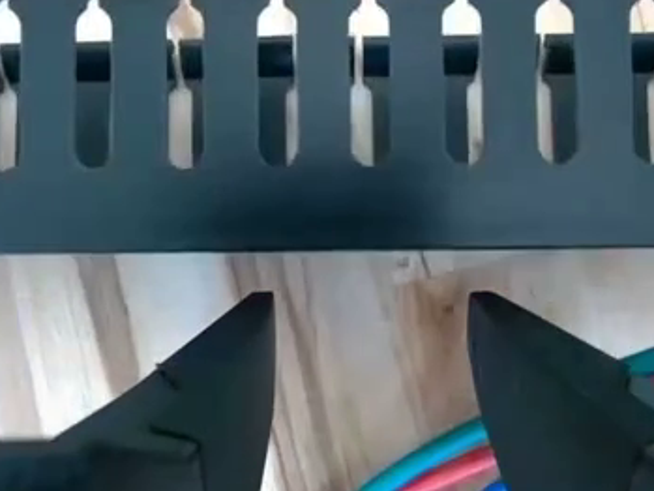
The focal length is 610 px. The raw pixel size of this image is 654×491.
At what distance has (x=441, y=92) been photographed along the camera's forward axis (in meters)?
0.10

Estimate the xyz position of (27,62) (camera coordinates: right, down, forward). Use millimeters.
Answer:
(-49, -30, 97)

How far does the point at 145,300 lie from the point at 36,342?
0.087 feet

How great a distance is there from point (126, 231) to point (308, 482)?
2.88 inches

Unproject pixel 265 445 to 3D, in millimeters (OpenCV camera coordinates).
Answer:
(-9, 29, 89)

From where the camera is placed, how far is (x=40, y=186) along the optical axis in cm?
9.6

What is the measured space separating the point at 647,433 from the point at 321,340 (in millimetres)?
82

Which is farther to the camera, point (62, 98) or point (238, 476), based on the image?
point (62, 98)

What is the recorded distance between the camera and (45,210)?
9.6 cm

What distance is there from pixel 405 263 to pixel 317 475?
0.05m

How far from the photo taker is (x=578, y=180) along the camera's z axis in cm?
9.4

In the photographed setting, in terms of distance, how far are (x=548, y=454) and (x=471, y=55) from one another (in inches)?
2.66

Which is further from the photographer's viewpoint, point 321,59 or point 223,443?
point 321,59

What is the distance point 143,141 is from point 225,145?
13 millimetres

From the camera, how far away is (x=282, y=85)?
111 millimetres

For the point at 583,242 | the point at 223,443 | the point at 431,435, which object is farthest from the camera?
the point at 431,435

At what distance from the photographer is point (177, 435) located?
0.06 metres

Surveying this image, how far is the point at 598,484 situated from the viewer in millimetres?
69

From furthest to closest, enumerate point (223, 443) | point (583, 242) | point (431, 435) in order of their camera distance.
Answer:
point (431, 435)
point (583, 242)
point (223, 443)

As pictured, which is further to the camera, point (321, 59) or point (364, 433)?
point (364, 433)

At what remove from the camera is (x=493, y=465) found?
0.416 ft

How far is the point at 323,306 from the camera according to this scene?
13.7 cm

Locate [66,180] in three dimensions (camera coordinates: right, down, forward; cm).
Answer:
(-4.2, -1.0, 9.6)
